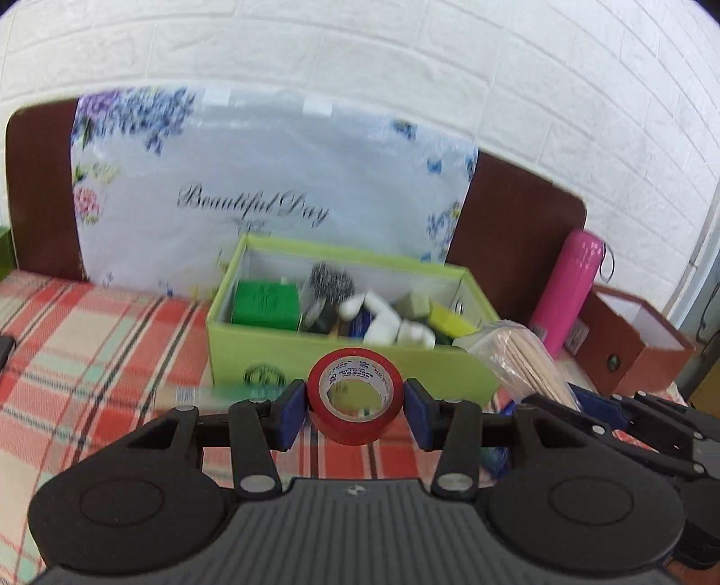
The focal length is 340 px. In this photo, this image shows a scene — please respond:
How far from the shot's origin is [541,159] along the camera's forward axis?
0.37 m

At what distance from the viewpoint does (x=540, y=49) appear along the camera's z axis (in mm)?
279

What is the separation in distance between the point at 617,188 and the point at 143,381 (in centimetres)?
69.2

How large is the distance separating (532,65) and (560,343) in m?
0.38

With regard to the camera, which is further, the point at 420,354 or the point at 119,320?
the point at 119,320

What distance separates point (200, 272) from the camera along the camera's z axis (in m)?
0.38

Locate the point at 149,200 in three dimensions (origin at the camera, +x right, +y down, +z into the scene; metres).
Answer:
(-0.236, -0.120, 0.319)

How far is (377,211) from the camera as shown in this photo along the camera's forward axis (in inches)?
14.41

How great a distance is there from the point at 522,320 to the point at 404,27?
0.45 m

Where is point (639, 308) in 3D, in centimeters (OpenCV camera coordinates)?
(62.9, 0.7, 54.2)

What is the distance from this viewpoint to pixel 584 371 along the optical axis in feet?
1.43

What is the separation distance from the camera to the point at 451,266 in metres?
0.41

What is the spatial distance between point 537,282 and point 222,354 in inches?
17.16

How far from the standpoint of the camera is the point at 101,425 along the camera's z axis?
0.22 meters

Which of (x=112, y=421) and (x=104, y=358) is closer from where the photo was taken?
(x=112, y=421)

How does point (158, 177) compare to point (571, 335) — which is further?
point (571, 335)

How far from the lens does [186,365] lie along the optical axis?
0.986 feet

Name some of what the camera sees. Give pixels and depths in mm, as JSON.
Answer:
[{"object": "long carton", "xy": [216, 396], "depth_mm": 240}, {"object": "brown open box", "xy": [630, 342], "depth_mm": 353}, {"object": "floral bag", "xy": [270, 198], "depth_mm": 343}, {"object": "checked cloth", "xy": [81, 360], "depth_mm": 257}, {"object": "green box", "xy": [446, 373], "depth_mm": 288}, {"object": "pink bottle", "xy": [569, 288], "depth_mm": 392}]
